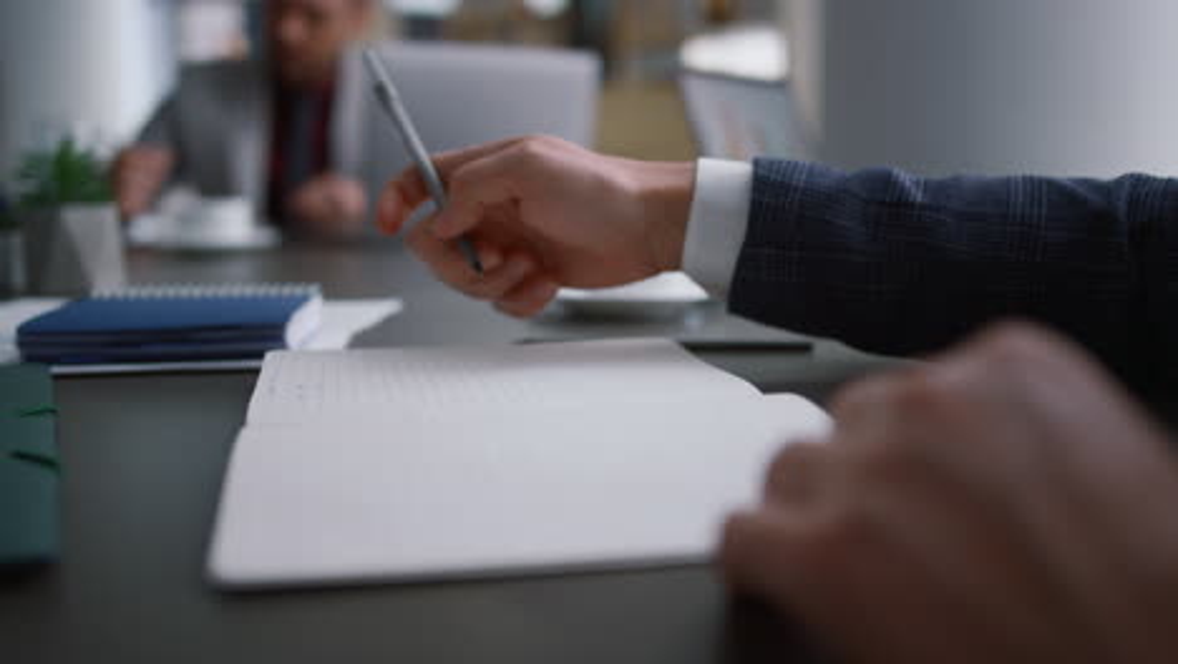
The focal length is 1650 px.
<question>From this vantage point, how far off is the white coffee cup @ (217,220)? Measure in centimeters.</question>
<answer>I'd estimate 167.3cm.</answer>
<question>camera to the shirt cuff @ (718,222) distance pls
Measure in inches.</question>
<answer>The shirt cuff @ (718,222) sits about 35.4in away.</answer>
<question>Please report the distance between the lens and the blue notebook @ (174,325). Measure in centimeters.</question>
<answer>The camera is 91.7cm from the blue notebook @ (174,325).</answer>
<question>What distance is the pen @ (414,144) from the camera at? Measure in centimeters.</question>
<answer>95.4cm from the camera.</answer>
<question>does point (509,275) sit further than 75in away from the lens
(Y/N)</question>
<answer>N</answer>
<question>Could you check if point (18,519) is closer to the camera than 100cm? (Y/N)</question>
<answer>Y</answer>
